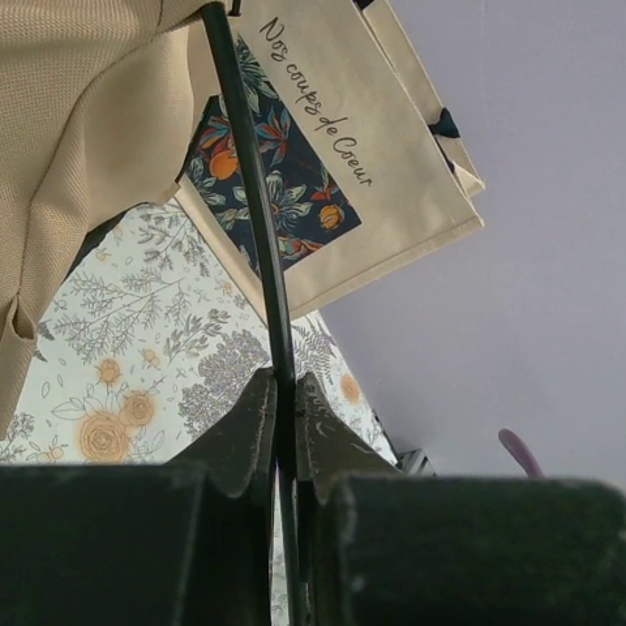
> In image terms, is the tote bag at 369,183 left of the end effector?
no
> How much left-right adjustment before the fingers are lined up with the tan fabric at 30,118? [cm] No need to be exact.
left by 7 cm
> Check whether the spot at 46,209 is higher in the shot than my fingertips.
yes
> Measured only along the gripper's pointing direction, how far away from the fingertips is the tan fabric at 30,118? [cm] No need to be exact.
approximately 4 cm
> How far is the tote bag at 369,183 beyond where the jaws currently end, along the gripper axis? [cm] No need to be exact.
approximately 34 cm
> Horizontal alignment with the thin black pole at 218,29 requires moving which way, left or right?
left
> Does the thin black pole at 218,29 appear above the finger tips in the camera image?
yes
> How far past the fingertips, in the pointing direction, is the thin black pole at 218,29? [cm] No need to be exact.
approximately 4 cm
